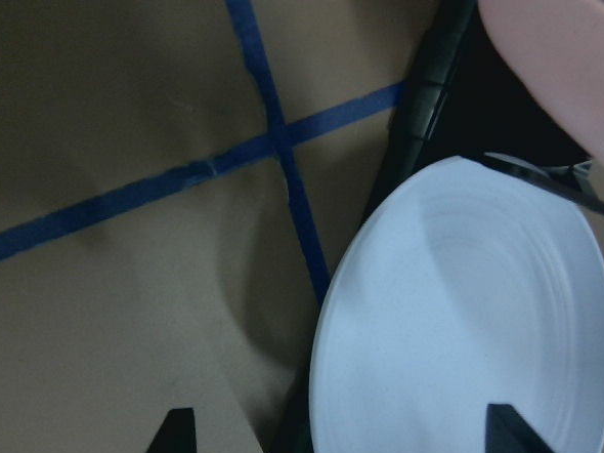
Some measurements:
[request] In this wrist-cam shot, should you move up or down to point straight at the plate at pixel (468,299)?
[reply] up
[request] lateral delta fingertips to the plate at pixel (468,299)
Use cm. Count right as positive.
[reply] +7.6
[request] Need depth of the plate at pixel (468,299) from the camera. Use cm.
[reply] 25.1
